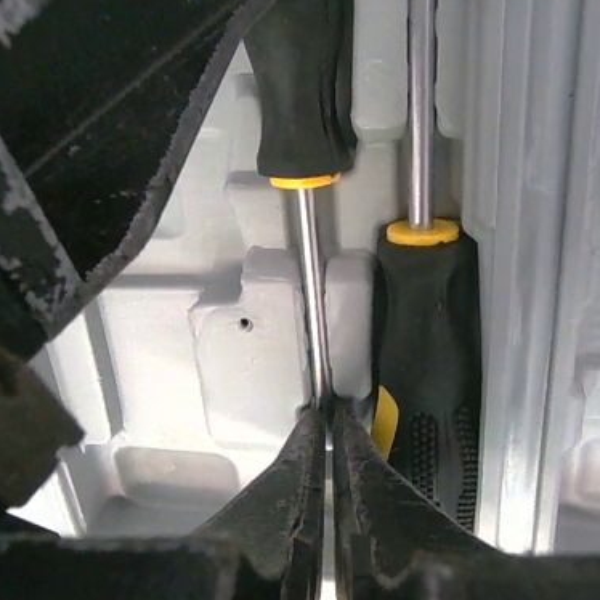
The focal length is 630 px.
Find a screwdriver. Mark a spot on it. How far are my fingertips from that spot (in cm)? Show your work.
Where the fingertips would meet: at (327, 415), depth ≈ 14.9 cm
Screwdriver: at (424, 287), depth ≈ 12.2 cm
Forward = object depth - fingertip depth = 12.2 - 14.9 = -2.7 cm
Right of the fingertips ≈ 1.9 cm
Down from the fingertips ≈ -2.8 cm
Distance = √(forward² + right² + down²) = √((-2.7)² + 1.9² + (-2.8)²) = 4.3 cm
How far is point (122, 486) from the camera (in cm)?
18.2
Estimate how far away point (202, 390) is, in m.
0.150
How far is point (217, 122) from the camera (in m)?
0.127
